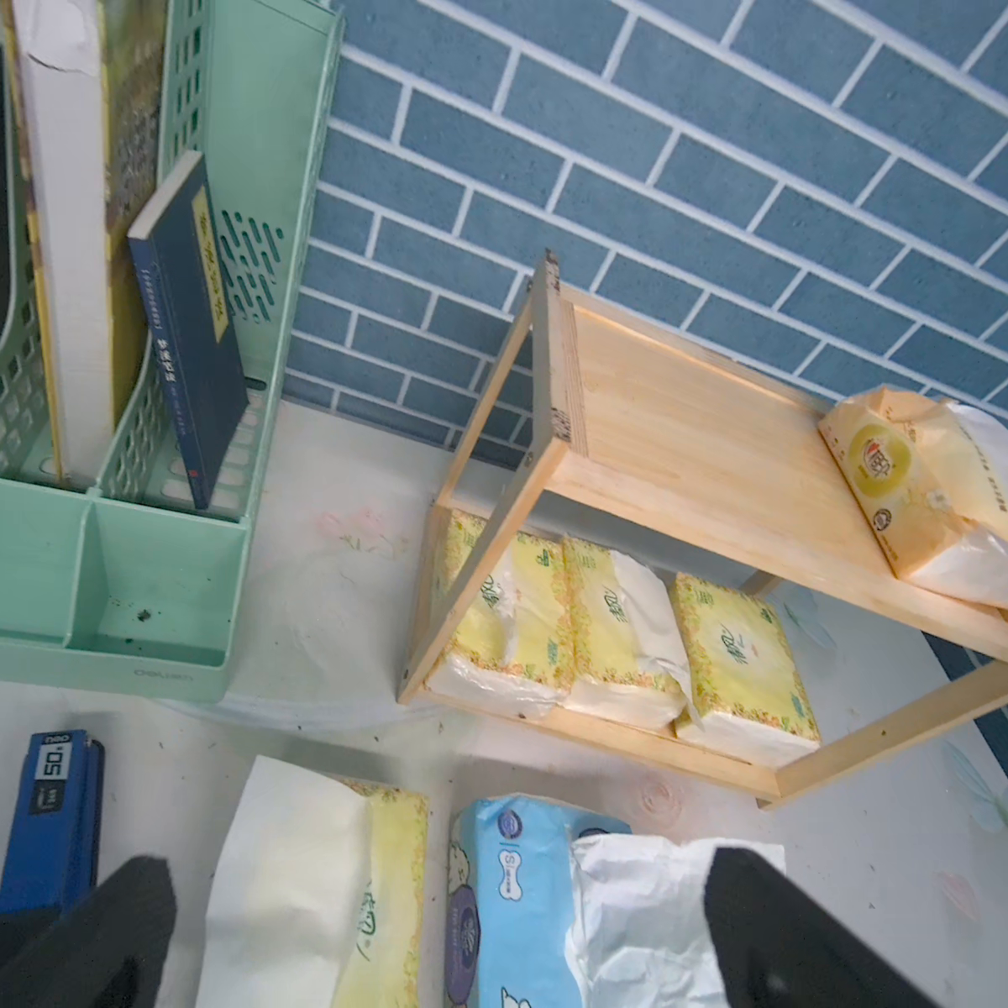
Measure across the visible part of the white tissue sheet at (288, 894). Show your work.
Physical size ≈ 6.9 cm
Edges: (214, 878), (358, 909)
Size in the image = √((358 − 214)² + (909 − 878)²) = 147 px
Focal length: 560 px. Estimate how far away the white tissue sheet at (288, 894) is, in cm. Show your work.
Distance from the camera = focal length × physical size ÷ size in the image = 560 × 6.9 ÷ 147 = 26.3 cm
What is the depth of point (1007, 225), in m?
0.44
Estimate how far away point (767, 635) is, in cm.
45.3
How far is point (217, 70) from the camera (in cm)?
37.8
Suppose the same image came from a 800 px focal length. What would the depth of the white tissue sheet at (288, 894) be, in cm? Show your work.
Distance from the camera = focal length × physical size ÷ size in the image = 800 × 6.9 ÷ 147 = 37.6 cm
